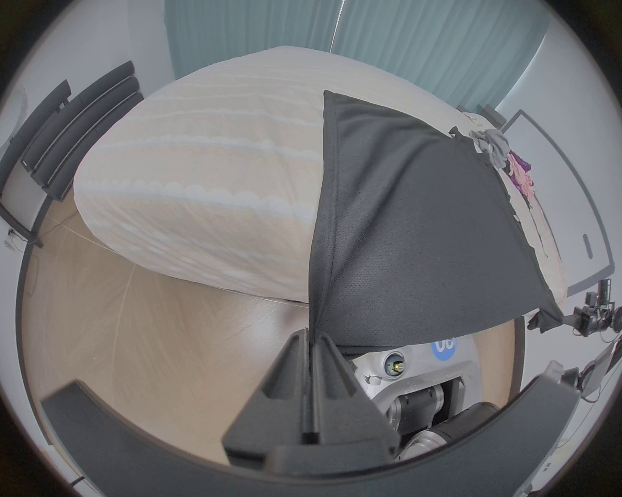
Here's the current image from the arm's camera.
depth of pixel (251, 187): 151 millimeters
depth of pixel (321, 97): 263 millimeters
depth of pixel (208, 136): 164 millimeters
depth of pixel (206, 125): 172 millimeters
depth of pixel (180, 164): 143 millimeters
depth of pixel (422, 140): 257 millimeters
